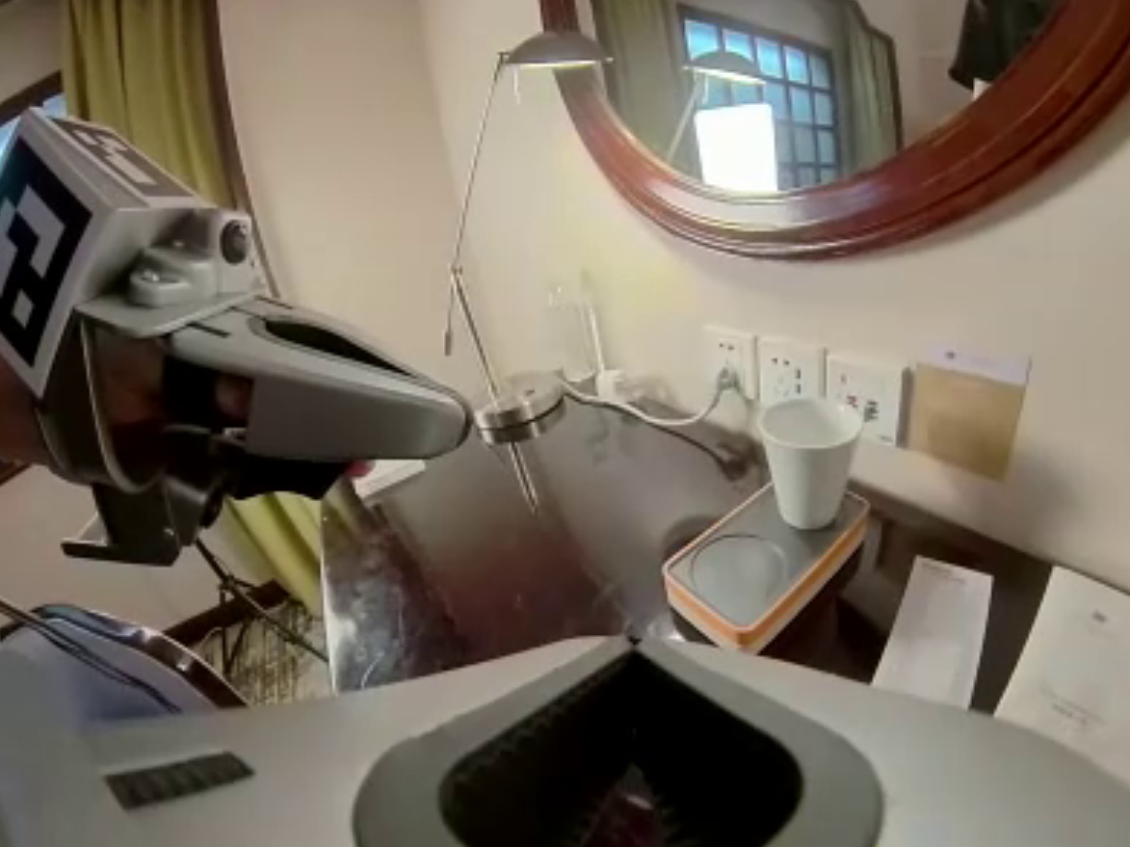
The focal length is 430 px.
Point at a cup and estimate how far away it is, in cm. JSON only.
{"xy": [810, 461], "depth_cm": 31.1}
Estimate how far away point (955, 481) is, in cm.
36.5
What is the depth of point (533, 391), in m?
0.79
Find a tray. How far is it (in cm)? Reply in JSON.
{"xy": [755, 565], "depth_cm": 33.7}
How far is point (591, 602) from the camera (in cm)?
37.9
